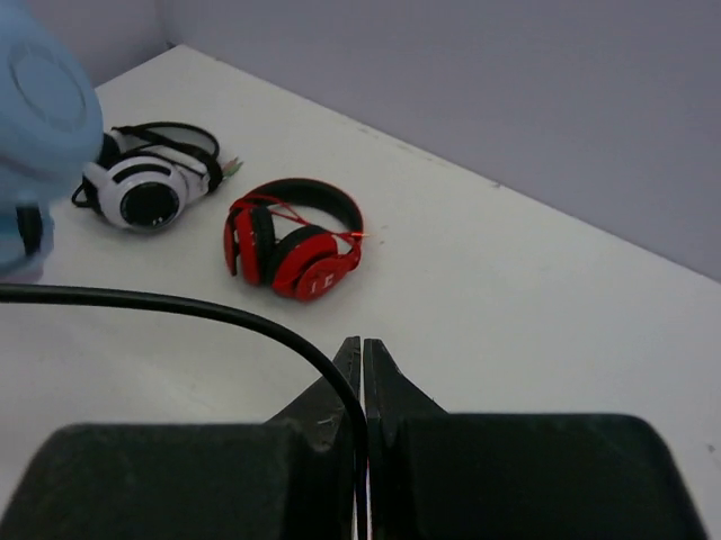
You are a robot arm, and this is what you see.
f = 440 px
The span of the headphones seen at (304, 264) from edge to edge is 0.15 m.
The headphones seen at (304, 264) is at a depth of 0.46 m.
